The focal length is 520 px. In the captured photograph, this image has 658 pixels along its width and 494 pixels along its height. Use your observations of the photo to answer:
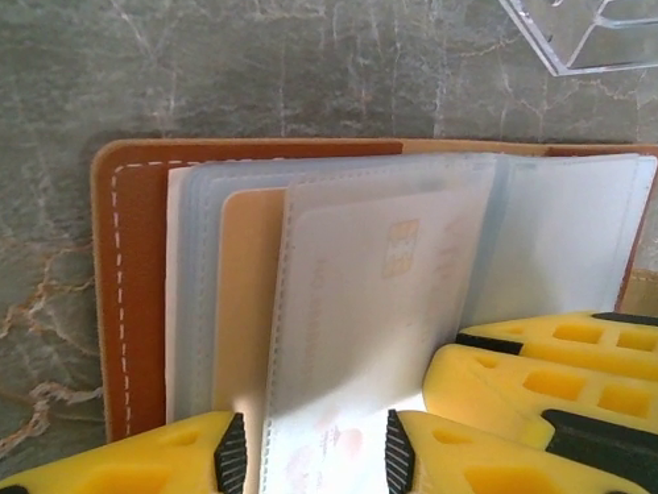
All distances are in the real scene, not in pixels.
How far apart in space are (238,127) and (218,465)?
0.176ft

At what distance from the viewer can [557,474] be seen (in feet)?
0.22

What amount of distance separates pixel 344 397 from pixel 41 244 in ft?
0.21

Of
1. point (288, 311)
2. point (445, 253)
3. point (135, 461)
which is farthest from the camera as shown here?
point (445, 253)

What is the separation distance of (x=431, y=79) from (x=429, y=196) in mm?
24

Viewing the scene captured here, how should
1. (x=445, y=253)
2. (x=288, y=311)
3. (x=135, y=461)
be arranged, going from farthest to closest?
(x=445, y=253), (x=288, y=311), (x=135, y=461)

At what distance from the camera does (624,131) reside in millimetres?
151

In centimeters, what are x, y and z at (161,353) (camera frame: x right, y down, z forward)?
(-2.7, 1.7, 8.4)

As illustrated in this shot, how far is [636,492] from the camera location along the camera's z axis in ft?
0.21

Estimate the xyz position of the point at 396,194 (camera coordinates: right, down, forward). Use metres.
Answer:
(0.013, -0.010, 0.098)

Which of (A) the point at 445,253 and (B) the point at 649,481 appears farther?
(A) the point at 445,253

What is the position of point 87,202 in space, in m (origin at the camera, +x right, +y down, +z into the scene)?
(-0.037, -0.007, 0.077)

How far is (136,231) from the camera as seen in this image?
0.08 m

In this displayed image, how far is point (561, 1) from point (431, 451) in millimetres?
103

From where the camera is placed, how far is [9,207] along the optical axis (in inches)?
2.80

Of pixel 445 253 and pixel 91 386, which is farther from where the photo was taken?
pixel 445 253

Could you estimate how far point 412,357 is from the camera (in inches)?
4.59

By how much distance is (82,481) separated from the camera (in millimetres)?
65

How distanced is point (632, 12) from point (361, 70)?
8.6cm

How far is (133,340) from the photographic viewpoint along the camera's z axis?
3.17 inches

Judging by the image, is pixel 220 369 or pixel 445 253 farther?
pixel 445 253

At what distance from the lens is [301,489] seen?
4.23 inches
